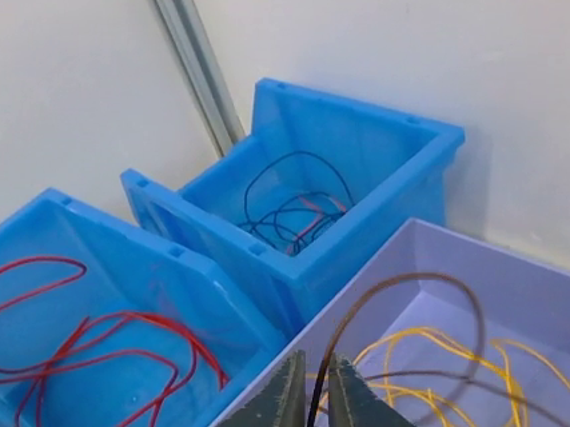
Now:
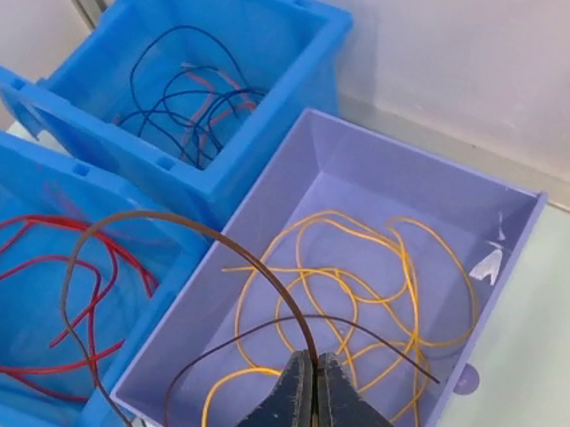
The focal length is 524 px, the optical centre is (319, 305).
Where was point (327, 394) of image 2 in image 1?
on the gripper
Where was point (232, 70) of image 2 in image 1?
[343, 195]
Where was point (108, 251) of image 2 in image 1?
[192, 350]
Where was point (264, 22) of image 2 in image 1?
[377, 142]
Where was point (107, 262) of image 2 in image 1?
[187, 360]
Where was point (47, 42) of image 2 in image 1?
[185, 173]
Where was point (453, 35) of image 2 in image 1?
out of view
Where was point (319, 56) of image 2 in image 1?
[428, 162]
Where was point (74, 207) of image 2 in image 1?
[167, 300]
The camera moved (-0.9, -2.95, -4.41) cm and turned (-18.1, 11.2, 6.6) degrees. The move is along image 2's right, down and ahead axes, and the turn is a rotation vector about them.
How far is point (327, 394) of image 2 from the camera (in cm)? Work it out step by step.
Same point in image 1: it moves with the camera, so can't triangulate
Estimated depth ~ 11.0 cm
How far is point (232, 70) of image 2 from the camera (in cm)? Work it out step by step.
Same point in image 1: (343, 195)
Lens distortion: small
Without the rotation = (343, 195) rotated by (18.1, -11.2, -6.6) degrees = (210, 4)
Disparity in y = 4 - 70 = -66 px
Pixels from centre = 4 - 305 = -301 px
Depth = (focal length * move down - pixels from centre * move ahead) / disparity = (524 * (-2.95) - (-301) * (-4.41)) / (-66) = (-1545.8 - 1327.41) / (-66) = -2873.21 / (-66) = 43.5 cm
